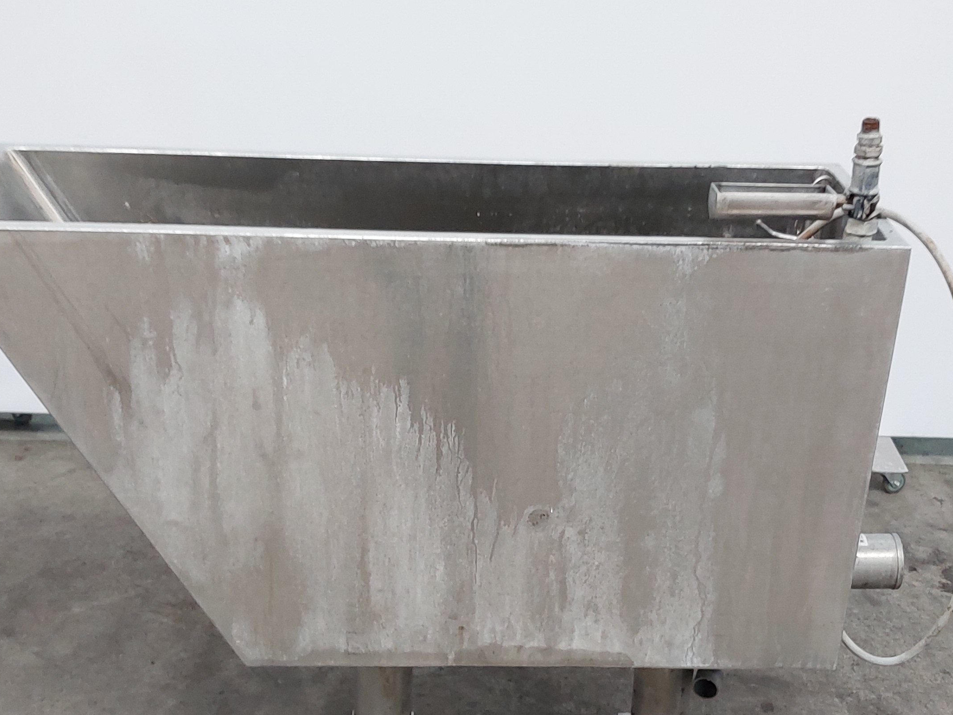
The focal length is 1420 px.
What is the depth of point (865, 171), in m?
1.67
